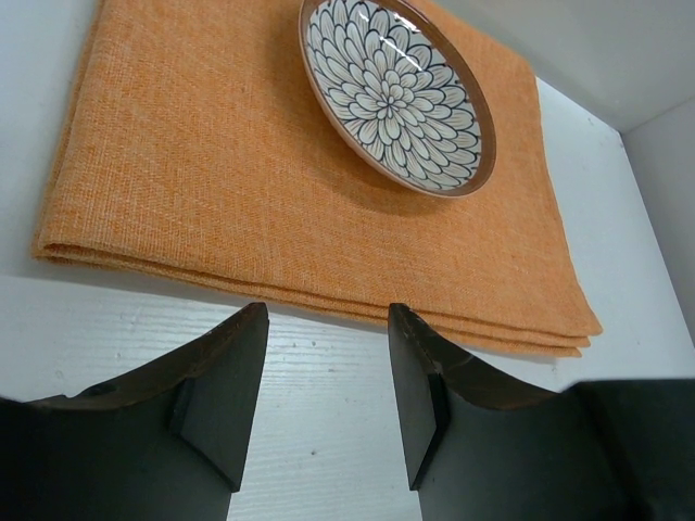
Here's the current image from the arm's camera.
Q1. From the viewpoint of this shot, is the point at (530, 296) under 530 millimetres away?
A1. Yes

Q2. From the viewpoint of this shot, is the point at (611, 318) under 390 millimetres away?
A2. No

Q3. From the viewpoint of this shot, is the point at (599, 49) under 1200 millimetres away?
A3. Yes

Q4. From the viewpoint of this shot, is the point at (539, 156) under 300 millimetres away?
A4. No

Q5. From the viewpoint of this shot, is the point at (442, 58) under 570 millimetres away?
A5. Yes

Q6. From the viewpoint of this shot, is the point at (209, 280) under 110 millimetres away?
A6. No

